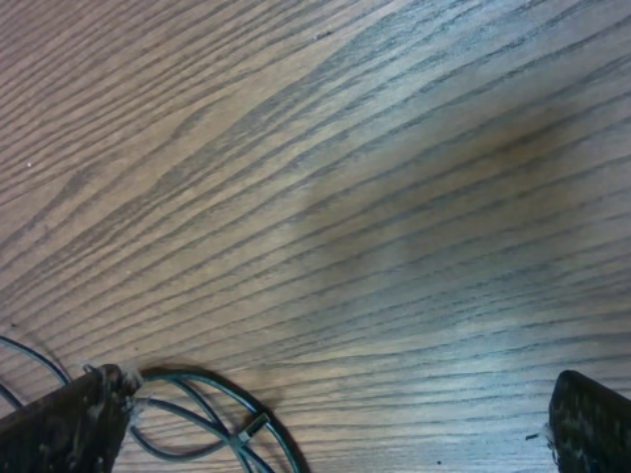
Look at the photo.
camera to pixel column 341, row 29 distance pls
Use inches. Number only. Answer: 6.0
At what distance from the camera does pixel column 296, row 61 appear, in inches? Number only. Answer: 6.4
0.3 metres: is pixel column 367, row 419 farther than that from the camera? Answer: no
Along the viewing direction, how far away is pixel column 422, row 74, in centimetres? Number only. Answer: 14.7
